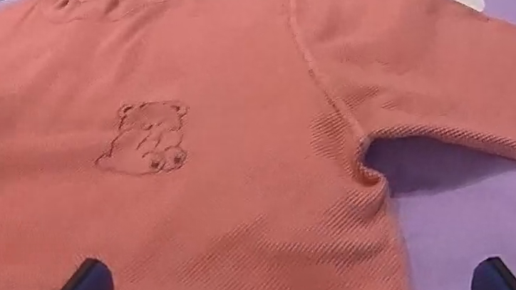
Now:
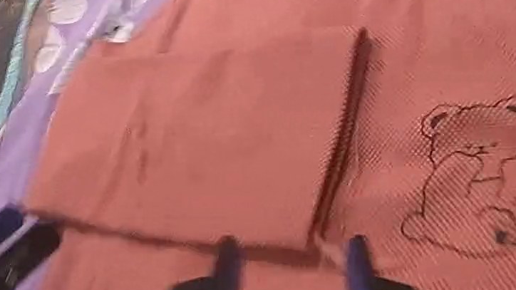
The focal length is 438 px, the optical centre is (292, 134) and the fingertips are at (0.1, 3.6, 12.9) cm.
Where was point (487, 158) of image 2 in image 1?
[153, 130]
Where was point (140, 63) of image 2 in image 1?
out of view
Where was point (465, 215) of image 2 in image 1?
[134, 156]
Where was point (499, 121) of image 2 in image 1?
[164, 112]
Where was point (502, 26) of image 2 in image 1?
[183, 66]
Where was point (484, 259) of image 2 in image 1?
[142, 176]
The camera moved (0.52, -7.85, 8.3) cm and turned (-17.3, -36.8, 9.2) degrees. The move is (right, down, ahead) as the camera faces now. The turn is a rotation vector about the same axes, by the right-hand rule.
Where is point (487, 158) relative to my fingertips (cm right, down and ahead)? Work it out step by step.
Match in image 1: (153, 130)
Lens distortion: noticeable, but triangulation still works here
With the camera's turn undone = (153, 130) rotated by (17.3, 36.8, -9.2) degrees = (435, -12)
Disparity in y = -12 - 158 = -170 px
Pixels from centre = -12 - 134 = -146 px
Depth = (focal length · move down - pixels from centre · move ahead) / disparity = (438 · (-7.85) - (-146) · 8.3) / (-170) = (-3438.3 - (-1211.8)) / (-170) = -2226.5 / (-170) = 13.1 cm
Right of the camera ≈ 6.3 cm
Down from the camera ≈ 0.8 cm
From the fingertips = (right, down, depth) - fingertips = (6.3, 0.8, 13.1) - (0.1, 3.6, 12.9) = (6.2, -2.8, 0.2) cm
Between the fingers? no
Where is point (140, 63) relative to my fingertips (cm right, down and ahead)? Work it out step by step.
Match in image 1: out of view, so can't triangulate
Depth by eye ≈ 28.9 cm
Right of the camera ≈ -10.5 cm
Down from the camera ≈ -4.9 cm
From the fingertips = (right, down, depth) - fingertips = (-10.5, -4.9, 28.9) - (0.1, 3.6, 12.9) = (-10.6, -8.5, 16.0) cm
Between the fingers? no
